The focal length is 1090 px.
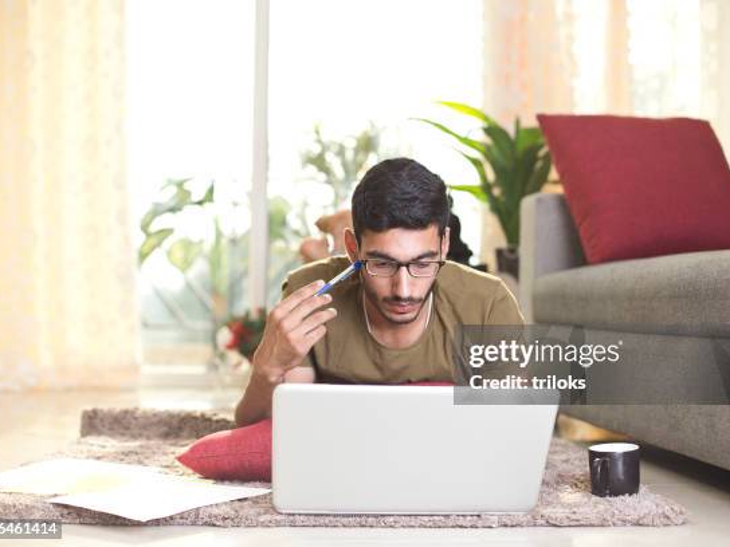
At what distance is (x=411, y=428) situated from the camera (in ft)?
5.32

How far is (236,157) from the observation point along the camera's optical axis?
473 cm

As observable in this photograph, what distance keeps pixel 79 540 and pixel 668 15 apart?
11.7ft

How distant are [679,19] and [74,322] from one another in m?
2.78

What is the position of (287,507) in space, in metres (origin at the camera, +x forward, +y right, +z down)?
(1.72, -0.12, 0.37)

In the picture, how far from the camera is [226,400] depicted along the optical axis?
13.8 feet

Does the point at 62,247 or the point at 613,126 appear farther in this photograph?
the point at 62,247

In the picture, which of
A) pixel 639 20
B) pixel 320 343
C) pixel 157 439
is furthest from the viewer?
pixel 639 20

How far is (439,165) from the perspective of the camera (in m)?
4.62

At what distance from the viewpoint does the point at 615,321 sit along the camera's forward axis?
2.59 m

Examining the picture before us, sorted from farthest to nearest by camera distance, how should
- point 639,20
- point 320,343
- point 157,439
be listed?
point 639,20 > point 157,439 > point 320,343

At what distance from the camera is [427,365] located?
2.05 m

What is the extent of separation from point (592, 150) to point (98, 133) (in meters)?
2.33

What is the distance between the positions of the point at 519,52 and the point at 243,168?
127cm

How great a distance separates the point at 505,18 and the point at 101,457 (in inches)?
112

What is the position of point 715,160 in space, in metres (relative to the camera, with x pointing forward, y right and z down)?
(3.10, 1.00, -0.32)

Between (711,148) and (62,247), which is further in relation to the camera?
(62,247)

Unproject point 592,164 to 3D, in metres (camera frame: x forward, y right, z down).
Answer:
(3.06, 0.64, -0.31)

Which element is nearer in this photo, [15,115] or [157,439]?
[157,439]

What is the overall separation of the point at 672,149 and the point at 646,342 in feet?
2.80

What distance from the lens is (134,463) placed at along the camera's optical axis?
2.34 metres

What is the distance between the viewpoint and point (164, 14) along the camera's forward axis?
4.73m

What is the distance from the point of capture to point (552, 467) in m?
2.31
